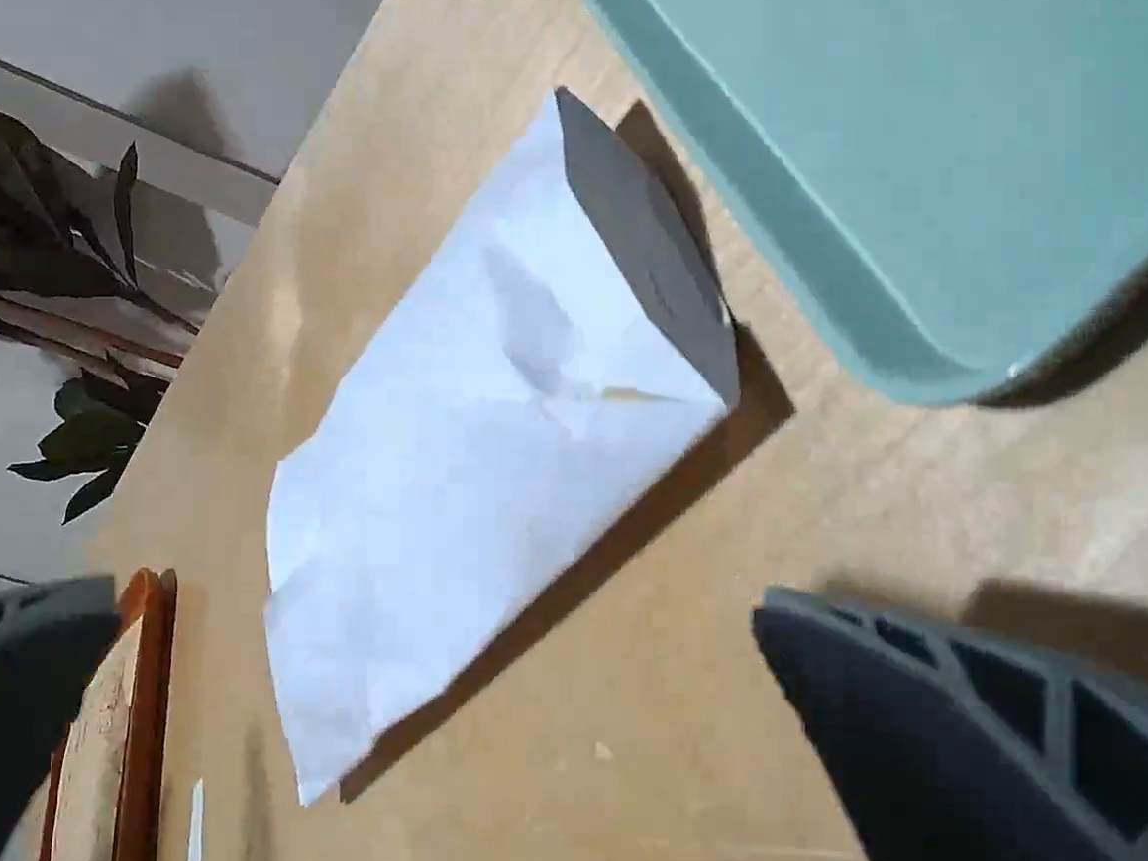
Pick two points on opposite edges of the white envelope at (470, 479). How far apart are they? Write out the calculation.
Actual span ≈ 17.2 cm
Edges: (284, 731), (674, 204)
Span in the image = √((674 − 284)² + (731 − 204)²) = 656 px
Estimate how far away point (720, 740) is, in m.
0.16
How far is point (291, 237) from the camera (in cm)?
51.2
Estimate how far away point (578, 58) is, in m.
0.29
